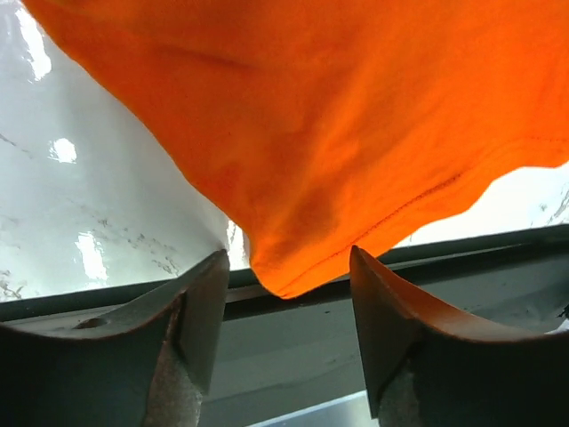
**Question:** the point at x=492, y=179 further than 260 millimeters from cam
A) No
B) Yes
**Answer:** A) No

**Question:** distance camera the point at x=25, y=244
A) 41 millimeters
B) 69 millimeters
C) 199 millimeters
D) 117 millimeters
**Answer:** D) 117 millimeters

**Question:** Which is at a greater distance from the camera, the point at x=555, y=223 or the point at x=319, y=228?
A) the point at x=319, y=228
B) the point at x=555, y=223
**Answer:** B) the point at x=555, y=223

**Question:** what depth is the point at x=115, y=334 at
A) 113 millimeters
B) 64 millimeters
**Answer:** B) 64 millimeters

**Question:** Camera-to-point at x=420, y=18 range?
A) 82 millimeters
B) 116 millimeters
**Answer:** B) 116 millimeters

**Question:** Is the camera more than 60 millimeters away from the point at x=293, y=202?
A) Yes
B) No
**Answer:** A) Yes

